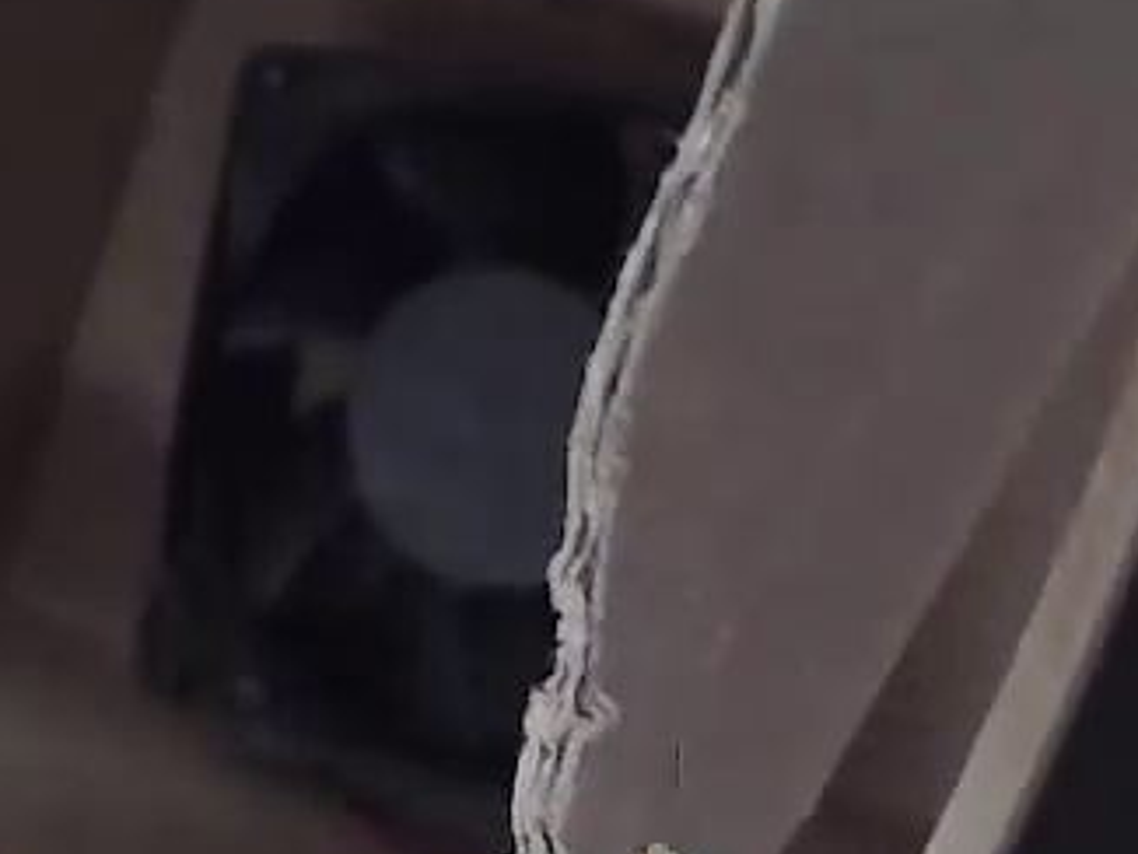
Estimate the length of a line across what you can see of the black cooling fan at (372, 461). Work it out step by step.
Real size: about 9.9 cm
Opposite edges: (300, 766), (464, 78)
Apparent size = sqrt((464 - 300)^2 + (766 - 78)^2) = 707 px
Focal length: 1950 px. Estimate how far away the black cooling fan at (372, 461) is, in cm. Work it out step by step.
Depth = focal length * real size / apparent size = 1950 * 9.9 / 707 = 27.3 cm
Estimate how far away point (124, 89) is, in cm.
28.6
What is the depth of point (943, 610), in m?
0.262
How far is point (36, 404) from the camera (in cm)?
29.7
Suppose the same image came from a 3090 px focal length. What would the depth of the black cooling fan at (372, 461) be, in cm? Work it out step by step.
Depth = focal length * real size / apparent size = 3090 * 9.9 / 707 = 43.3 cm
